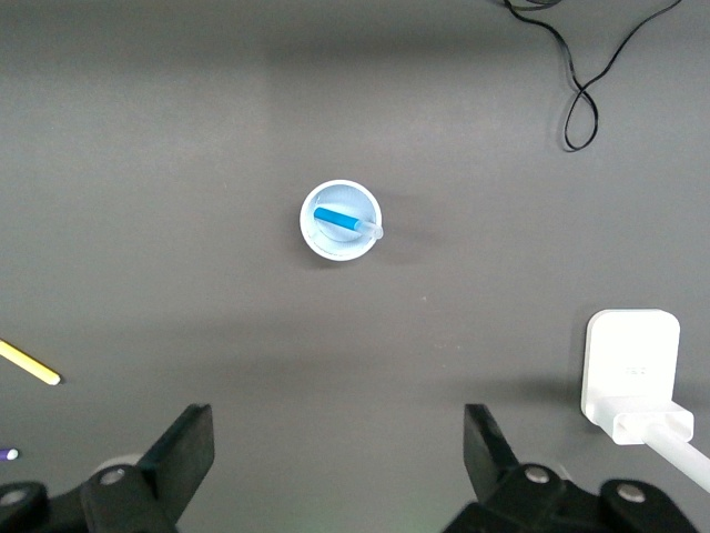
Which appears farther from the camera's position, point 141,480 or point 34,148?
point 34,148

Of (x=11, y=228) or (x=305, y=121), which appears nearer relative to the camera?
(x=305, y=121)

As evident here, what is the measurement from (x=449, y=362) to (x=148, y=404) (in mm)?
455

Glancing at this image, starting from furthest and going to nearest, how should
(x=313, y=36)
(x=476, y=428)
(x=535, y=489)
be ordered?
1. (x=313, y=36)
2. (x=476, y=428)
3. (x=535, y=489)

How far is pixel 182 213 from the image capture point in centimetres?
58.7

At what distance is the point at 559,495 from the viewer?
0.097 m

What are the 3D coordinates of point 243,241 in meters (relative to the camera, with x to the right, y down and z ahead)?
(-0.158, -0.037, 0.592)

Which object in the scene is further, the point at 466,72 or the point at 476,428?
the point at 466,72

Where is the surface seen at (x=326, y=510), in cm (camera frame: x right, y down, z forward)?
(-4.9, 38.0, 67.0)

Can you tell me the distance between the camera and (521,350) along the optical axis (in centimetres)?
61.1

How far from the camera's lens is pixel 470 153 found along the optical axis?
1.844 ft

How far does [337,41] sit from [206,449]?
526 mm

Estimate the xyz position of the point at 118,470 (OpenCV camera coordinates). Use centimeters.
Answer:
(-6.3, 5.3, 11.1)

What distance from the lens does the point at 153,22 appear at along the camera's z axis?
0.542 meters

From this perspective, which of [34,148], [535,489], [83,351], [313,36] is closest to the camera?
[535,489]

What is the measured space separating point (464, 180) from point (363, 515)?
1.744ft

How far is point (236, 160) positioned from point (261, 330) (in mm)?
238

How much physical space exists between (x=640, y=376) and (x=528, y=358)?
156 millimetres

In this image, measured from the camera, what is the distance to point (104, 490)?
0.102 m

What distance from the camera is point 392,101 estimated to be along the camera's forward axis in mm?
552

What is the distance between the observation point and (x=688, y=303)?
591mm

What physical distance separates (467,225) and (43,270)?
1.970 ft

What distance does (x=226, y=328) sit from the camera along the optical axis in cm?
61.6
